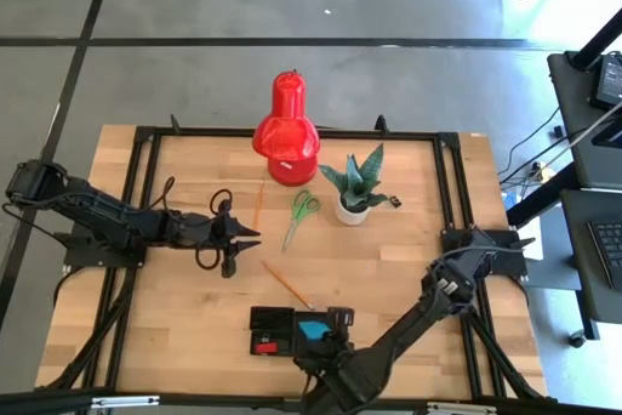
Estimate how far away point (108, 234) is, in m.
0.89
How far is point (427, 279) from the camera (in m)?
0.70
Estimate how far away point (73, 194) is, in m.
0.70
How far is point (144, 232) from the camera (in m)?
0.81
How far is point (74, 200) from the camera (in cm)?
70.4
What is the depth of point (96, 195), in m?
0.74
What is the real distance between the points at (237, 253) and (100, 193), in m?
0.32
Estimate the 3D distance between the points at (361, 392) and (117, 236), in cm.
62.6
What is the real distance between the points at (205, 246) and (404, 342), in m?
0.47
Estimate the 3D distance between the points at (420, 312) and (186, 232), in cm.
46.5
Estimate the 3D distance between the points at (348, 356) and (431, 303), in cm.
16.4
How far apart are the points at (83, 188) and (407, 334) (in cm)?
63.2
